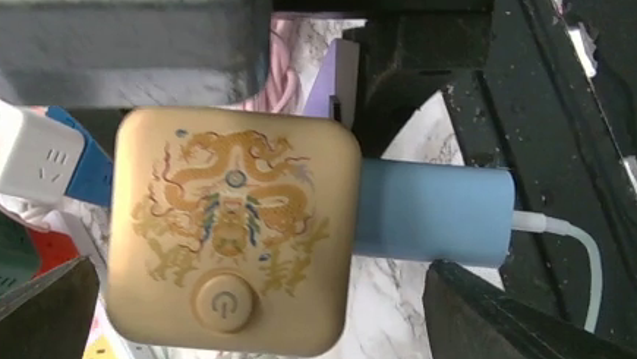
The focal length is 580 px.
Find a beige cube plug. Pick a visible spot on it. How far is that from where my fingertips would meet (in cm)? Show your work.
Where the fingertips would meet: at (261, 278), depth ≈ 14.9 cm
Beige cube plug: at (235, 202), depth ≈ 12.8 cm
Ahead = object depth - fingertip depth = 12.8 - 14.9 = -2.1 cm
Right of the fingertips ≈ -0.5 cm
Down from the fingertips ≈ -1.9 cm
Total distance = √(ahead² + right² + down²) = √((-2.1)² + (-0.5)² + (-1.9)²) = 2.9 cm
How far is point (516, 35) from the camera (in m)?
0.400
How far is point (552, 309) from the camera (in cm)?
35.8
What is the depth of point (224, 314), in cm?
12.7
